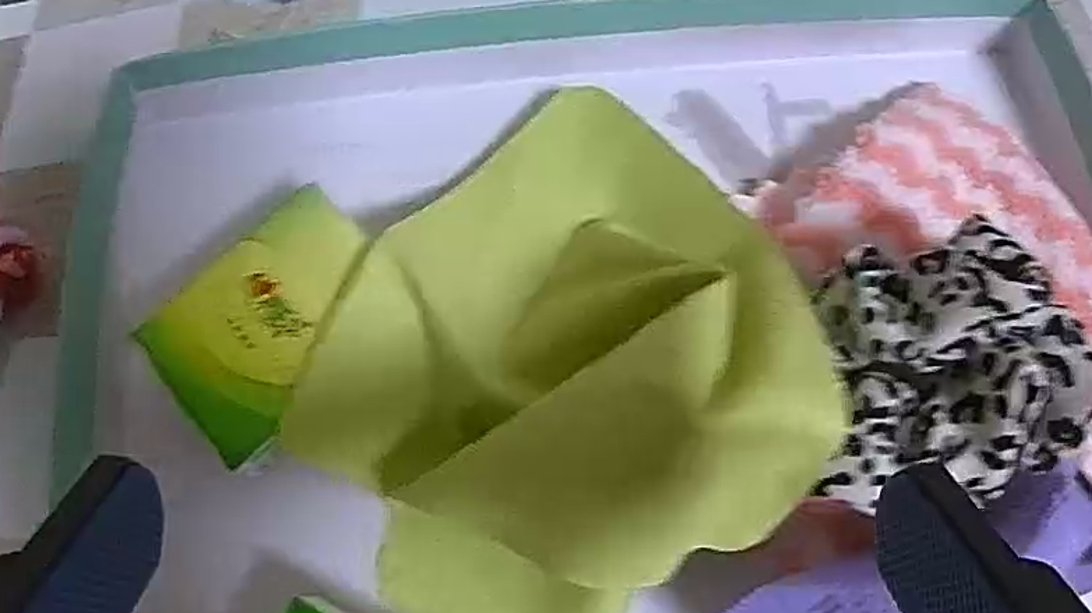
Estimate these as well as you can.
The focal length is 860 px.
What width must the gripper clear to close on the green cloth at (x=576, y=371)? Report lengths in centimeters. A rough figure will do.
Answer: Approx. 12 centimeters.
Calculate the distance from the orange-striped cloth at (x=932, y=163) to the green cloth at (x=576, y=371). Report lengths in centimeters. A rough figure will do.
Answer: Approx. 12 centimeters.
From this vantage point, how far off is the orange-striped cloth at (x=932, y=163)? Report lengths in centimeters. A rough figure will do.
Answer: Approx. 22 centimeters.
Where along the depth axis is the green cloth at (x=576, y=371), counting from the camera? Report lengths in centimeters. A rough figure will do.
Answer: Approx. 19 centimeters.
